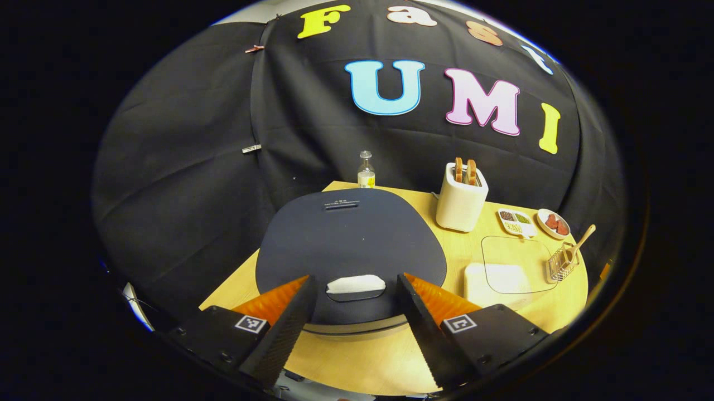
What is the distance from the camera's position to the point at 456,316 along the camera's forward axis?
69mm

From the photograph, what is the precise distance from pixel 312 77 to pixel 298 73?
0.261 ft

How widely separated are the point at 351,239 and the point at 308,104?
2.507 feet

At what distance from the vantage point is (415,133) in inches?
25.61

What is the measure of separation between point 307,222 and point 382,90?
0.682m

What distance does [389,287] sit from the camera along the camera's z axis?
0.154m

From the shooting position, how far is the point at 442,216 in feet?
1.597

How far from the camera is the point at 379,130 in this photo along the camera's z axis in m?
0.686

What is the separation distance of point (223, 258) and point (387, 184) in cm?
88.6

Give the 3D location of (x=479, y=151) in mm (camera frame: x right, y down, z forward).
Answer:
(518, -255, 595)

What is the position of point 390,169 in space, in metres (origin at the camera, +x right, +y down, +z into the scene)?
(0.144, -0.172, 0.757)

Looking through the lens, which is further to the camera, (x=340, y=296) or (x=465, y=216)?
(x=465, y=216)

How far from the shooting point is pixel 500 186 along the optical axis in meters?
0.625

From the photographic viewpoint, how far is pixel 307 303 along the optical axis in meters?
0.114

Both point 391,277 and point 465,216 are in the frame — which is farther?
point 465,216

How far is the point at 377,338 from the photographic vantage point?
22.5 centimetres

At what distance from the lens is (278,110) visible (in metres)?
0.723

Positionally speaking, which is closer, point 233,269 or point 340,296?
point 340,296

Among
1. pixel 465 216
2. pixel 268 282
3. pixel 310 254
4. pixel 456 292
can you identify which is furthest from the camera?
pixel 465 216

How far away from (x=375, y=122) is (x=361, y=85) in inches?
8.09

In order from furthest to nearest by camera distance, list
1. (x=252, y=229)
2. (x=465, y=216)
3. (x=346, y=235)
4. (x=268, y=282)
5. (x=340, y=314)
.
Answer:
1. (x=252, y=229)
2. (x=465, y=216)
3. (x=346, y=235)
4. (x=268, y=282)
5. (x=340, y=314)

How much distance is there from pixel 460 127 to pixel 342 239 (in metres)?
0.698

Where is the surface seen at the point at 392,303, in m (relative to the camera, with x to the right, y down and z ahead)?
(0.033, 0.104, 0.138)
